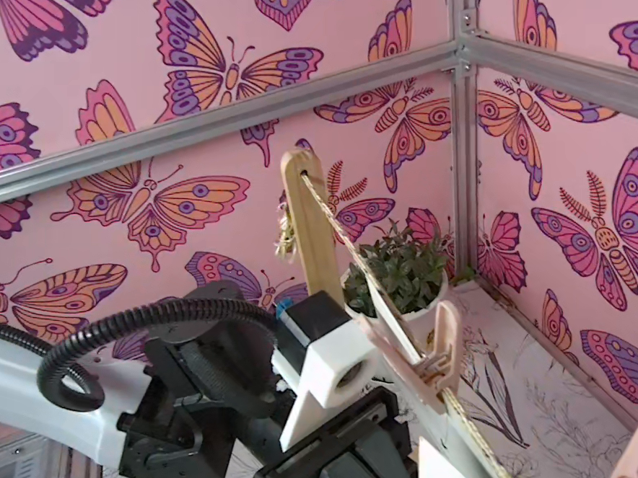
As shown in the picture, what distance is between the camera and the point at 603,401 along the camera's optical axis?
2.134 feet

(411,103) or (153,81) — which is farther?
(411,103)

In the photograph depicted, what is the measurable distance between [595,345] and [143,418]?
636mm

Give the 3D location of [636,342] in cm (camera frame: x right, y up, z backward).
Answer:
(42.3, -12.9, -60.5)

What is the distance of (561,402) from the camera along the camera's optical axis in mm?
661

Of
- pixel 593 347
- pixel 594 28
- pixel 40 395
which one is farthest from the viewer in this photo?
pixel 593 347

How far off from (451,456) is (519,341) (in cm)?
63.8

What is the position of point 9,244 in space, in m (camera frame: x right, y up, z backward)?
(-0.424, -0.012, -0.712)

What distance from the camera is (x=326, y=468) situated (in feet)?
0.828

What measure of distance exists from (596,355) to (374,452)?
57.7 centimetres

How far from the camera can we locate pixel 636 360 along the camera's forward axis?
24.08 inches

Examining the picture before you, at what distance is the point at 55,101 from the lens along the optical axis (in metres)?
0.667

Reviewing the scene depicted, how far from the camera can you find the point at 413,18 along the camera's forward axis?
75.9 centimetres

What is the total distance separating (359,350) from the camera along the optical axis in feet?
0.746

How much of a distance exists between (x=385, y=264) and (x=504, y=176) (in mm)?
266

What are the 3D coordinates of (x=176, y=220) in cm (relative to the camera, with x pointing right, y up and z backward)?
(-21.3, 2.2, -76.9)

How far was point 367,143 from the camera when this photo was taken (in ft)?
2.684

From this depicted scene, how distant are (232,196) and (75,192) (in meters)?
0.212

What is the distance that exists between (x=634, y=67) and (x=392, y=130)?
37.1cm

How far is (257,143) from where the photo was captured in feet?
2.501

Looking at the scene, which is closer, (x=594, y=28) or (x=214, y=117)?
(x=594, y=28)

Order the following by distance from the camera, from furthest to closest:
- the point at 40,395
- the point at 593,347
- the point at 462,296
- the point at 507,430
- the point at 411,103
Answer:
1. the point at 462,296
2. the point at 411,103
3. the point at 593,347
4. the point at 507,430
5. the point at 40,395
